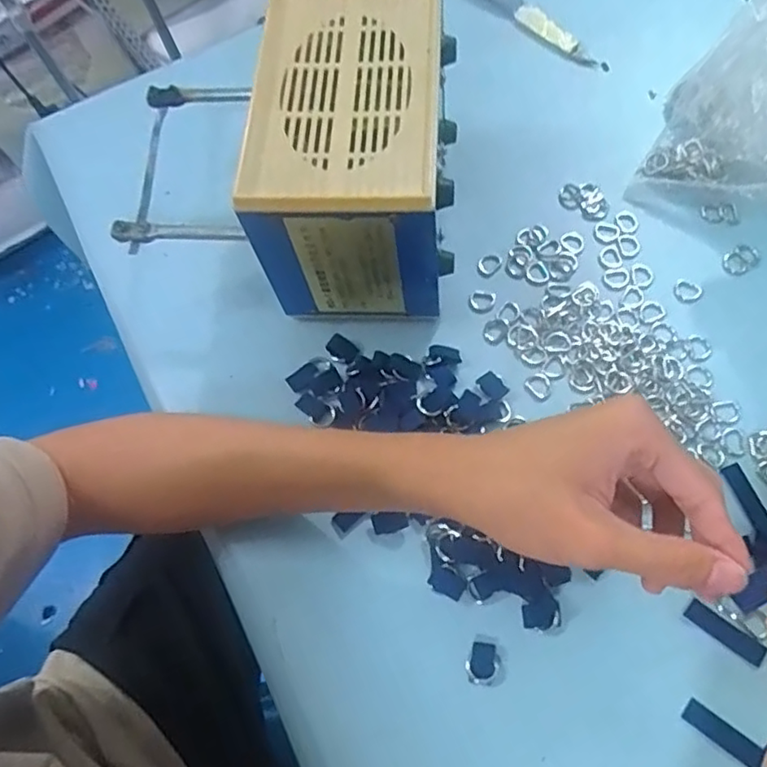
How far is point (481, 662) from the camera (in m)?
0.340
